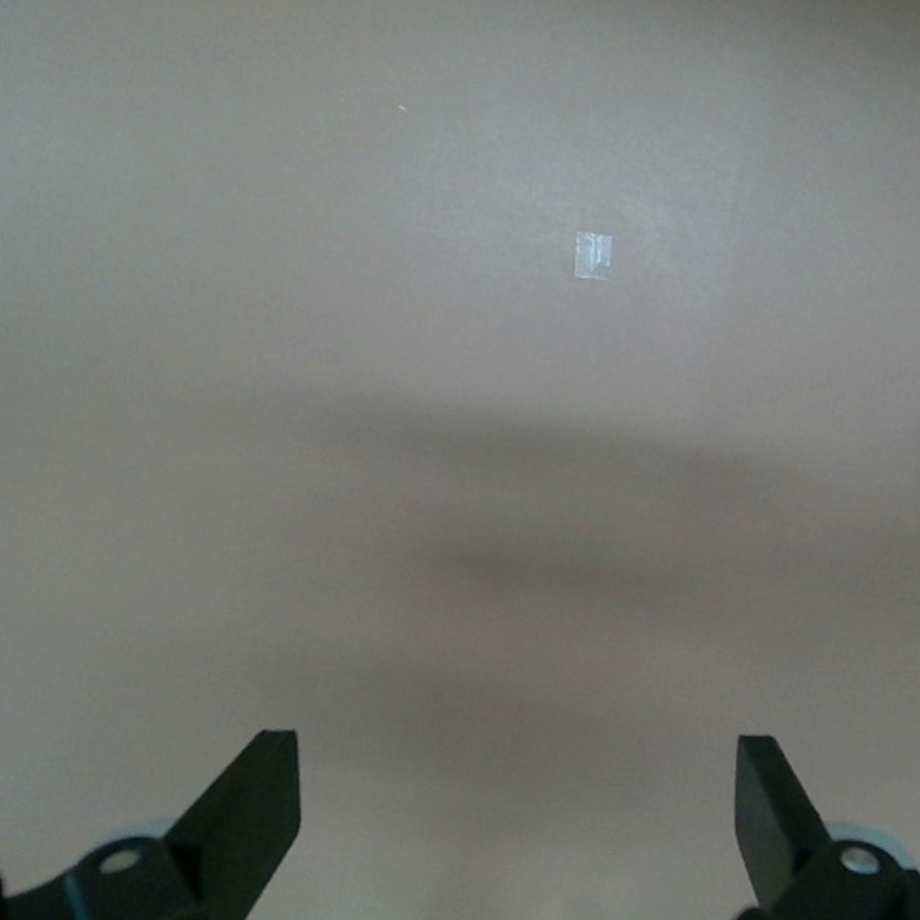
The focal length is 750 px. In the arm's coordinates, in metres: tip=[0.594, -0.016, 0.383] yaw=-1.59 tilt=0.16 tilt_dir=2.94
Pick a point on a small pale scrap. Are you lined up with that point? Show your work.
Small pale scrap: pixel (593, 248)
Spot straight below the gripper: (568, 425)
Offset right in the image: about 0.019 m
Offset up in the image: about 0.122 m
Image right, in the arm's axes = (cos(yaw), sin(yaw)) = (cos(-1.59), sin(-1.59)) = (-0.019, -1.000)
Image up, in the arm's axes = (-sin(yaw), cos(yaw)) = (1.000, -0.019)
Move = offset right * image right + offset up * image up = 0.019 * (-0.019, -1.000) + 0.122 * (1.000, -0.019) = (0.122, -0.021) m
Target = tip + move = (0.594, -0.016) + (0.122, -0.021) = (0.716, -0.037) m
Length of the move = sqrt(0.122^2 + (-0.021)^2) = 0.124 m
Lined up (within 0.02 m)? 0.124 >= 0.02, so no
